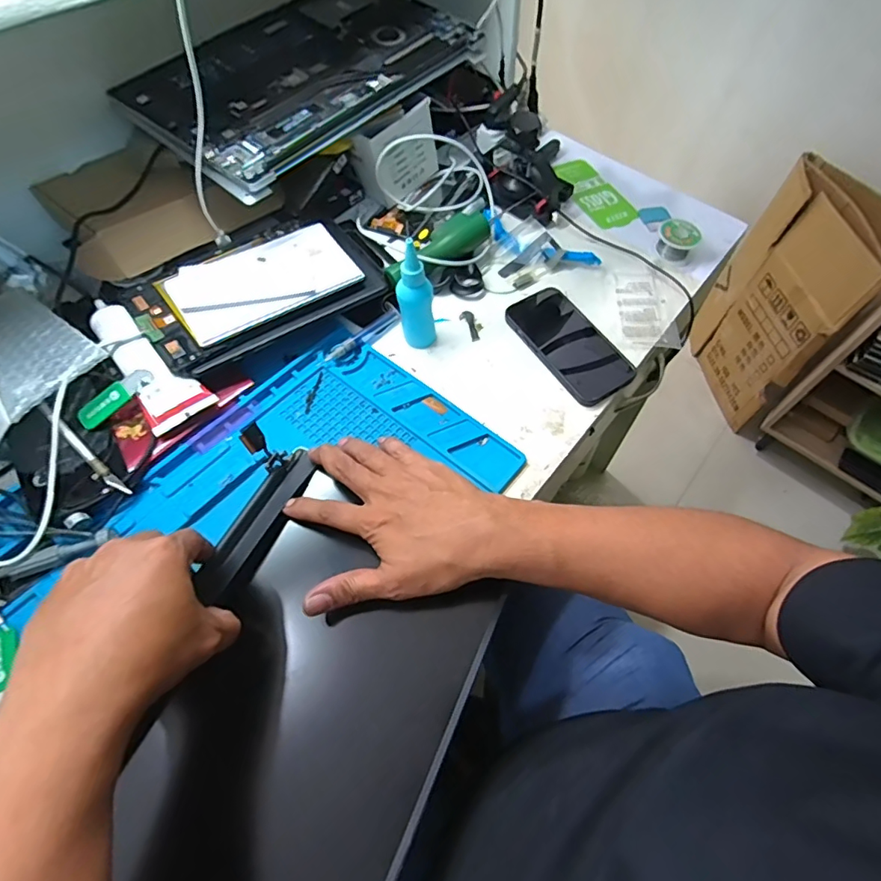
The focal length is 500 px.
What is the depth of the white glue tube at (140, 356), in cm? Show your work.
Opposite edges: (97, 300), (173, 428)
True size ≈ 13.9 cm
Size in the image = sqrt((173 - 97)^2 + (428 - 300)^2) = 149 px
Depth = focal length * true size / size in the image = 500 * 13.9 / 149 = 46.6 cm
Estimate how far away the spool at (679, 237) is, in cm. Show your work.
Opposite edges: (657, 239), (701, 239)
True size ≈ 5.5 cm
Size in the image = 701 - 657 = 44 px
Depth = focal length * true size / size in the image = 500 * 5.5 / 44 = 62.5 cm
